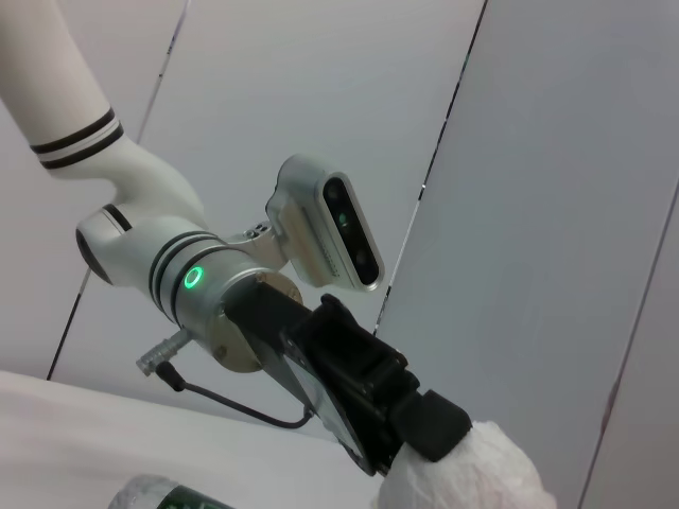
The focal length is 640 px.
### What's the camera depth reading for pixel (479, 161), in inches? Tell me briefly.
From where the picture was taken, pixel (479, 161) is about 34.9 inches away.

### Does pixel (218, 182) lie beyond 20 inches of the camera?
Yes.

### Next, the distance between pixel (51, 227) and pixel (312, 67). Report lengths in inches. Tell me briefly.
Between pixel (51, 227) and pixel (312, 67), the distance is 15.6 inches.

